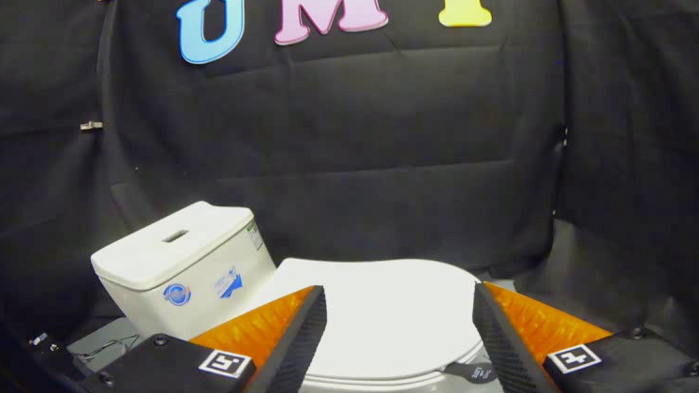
Let me know the depth of the cistern at <183, 262>. Report lengths in m. Round it. Use a full sentence.

The camera sees the cistern at <183, 262> at a depth of 0.47 m.

What's the distance to the spot at pixel <415, 289> from the camera position? Report lengths in m. Round it. Use a full sentence.

The picture puts the spot at pixel <415, 289> at a depth of 0.59 m.

How much more depth does the spot at pixel <460, 179> have than the spot at pixel <269, 290>? Report lengths in m. Round it. Use a full sentence.

The additional distance from the camera to the spot at pixel <460, 179>, beyond the spot at pixel <269, 290>, is 0.30 m.

What's the distance from my viewpoint to the spot at pixel <443, 284>? Report lengths in m. Round it. Use a full sentence.

Relative to the camera, the spot at pixel <443, 284> sits at a depth of 0.58 m.

Is the spot at pixel <355, 123> nearer than 0.5 m to the camera or not? Yes or no?

no

Along the viewing direction, how far away is the spot at pixel <512, 180>? Report lengths in m. Round it. Use a full sentence.

The spot at pixel <512, 180> sits 0.93 m from the camera.

Could you estimate how far the spot at pixel <345, 202> is from the camera? Report lengths in m. Round it. Use a full sentence.

The spot at pixel <345, 202> appears at a camera distance of 1.05 m.

